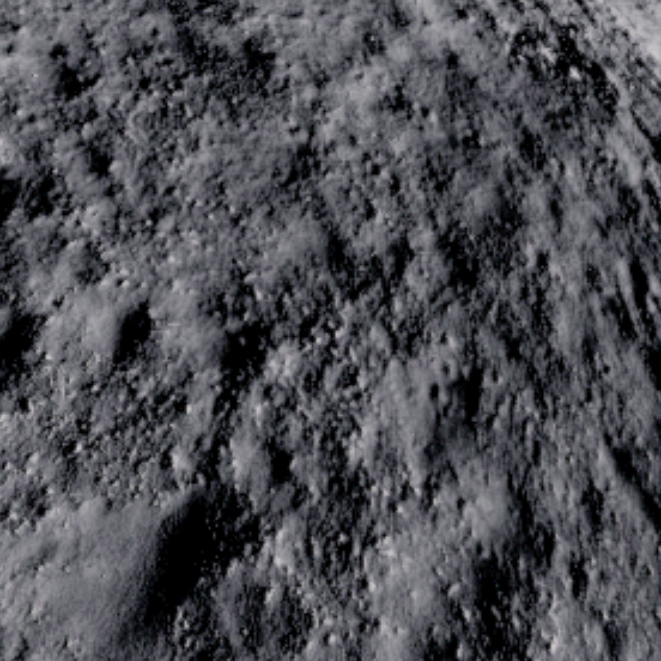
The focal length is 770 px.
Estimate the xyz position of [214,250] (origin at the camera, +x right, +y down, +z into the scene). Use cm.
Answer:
(-132, -97, 916)

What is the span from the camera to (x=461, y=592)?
7.90m

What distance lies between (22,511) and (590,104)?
1565 cm

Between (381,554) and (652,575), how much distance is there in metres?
3.67

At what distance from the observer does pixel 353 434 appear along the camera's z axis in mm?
8479

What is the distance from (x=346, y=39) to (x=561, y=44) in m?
8.99

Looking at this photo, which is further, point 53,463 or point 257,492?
point 257,492

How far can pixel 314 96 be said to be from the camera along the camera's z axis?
39.5 feet

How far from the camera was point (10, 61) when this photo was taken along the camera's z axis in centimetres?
947

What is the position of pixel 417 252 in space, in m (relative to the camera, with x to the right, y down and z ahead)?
(1.30, -1.14, 10.90)

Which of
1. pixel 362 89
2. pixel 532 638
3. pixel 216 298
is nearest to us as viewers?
pixel 532 638

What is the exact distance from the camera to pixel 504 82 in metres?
15.8

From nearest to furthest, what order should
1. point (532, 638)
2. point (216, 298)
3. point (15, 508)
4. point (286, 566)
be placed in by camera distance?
point (15, 508) < point (286, 566) < point (532, 638) < point (216, 298)

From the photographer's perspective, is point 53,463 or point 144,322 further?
point 144,322

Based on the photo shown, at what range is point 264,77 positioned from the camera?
11725mm

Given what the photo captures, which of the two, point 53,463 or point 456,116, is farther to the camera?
point 456,116

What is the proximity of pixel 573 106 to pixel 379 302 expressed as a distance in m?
9.84

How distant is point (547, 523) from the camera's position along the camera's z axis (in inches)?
351

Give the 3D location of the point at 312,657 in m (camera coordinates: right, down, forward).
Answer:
(-0.12, 2.83, 6.95)

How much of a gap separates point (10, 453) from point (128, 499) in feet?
3.43

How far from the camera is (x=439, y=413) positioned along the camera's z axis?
9.24 meters

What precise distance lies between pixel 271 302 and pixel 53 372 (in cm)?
258

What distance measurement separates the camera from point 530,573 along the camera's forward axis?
330 inches
